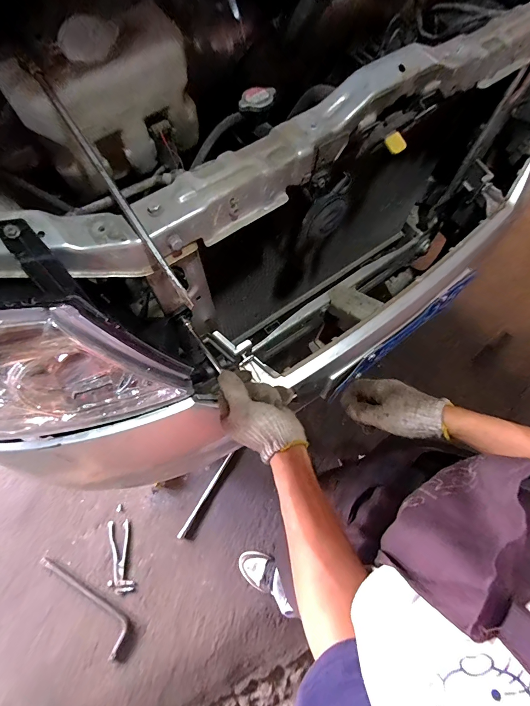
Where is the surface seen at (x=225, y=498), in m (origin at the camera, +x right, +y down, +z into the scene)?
(-0.157, 0.587, 1.337)

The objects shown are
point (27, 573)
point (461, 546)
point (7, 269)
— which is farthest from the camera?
point (27, 573)

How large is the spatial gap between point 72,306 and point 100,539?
4.253 ft

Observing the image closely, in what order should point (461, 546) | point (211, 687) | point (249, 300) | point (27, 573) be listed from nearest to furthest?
point (461, 546) → point (249, 300) → point (211, 687) → point (27, 573)

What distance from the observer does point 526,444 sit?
0.371 metres

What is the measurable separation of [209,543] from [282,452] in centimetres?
112.9

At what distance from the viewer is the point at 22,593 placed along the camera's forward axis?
1231 mm

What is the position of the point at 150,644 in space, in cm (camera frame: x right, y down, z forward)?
(-40.4, 103.2, 117.6)

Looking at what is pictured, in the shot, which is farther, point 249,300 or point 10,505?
point 10,505

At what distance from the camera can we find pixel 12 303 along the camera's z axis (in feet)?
1.083

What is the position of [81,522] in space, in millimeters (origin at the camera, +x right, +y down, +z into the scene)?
(-723, 669, 1309)

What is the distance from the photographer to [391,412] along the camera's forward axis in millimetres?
440

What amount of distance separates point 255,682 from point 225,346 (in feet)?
4.379

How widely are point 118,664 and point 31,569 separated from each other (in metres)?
0.469

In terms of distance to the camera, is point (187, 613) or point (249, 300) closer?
point (249, 300)

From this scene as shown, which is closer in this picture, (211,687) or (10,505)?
(211,687)

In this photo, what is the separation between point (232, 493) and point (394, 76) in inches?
52.35

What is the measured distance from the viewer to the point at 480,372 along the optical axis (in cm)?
163.1

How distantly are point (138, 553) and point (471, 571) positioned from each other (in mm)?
1373

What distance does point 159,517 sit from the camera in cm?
131.9

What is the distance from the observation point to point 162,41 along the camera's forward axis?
1.260ft

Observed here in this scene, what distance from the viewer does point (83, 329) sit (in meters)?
0.370

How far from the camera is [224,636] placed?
1161mm
